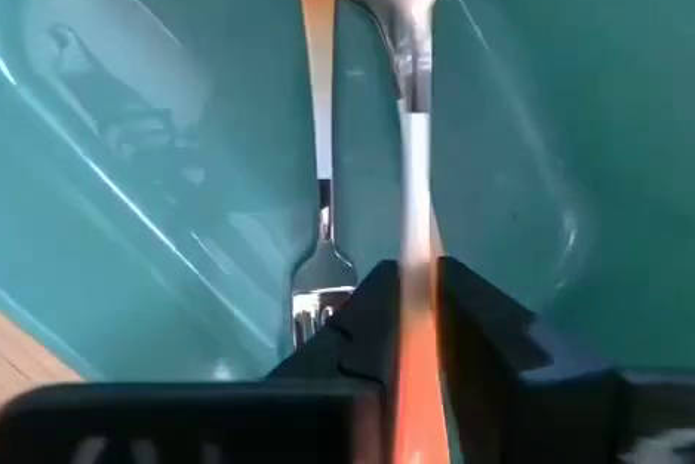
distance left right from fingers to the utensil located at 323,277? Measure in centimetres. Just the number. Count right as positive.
-2.6
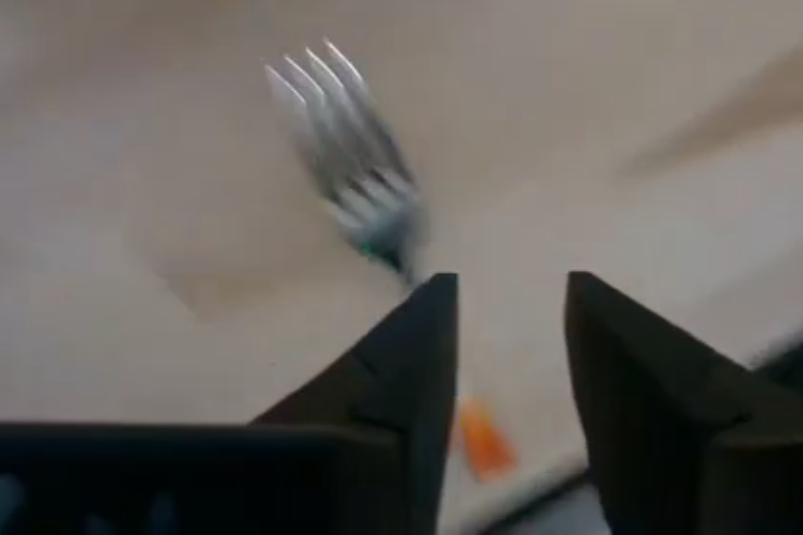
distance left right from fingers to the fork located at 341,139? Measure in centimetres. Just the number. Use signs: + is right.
-4.3
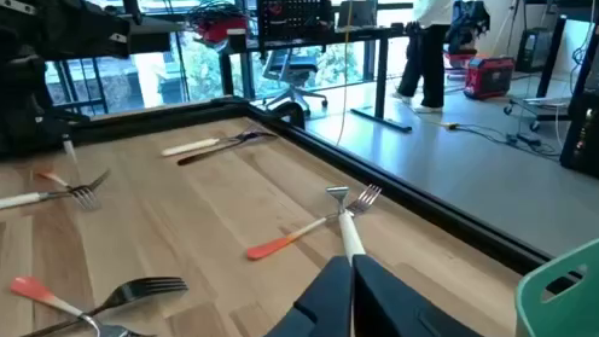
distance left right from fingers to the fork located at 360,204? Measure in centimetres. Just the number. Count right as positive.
+4.3
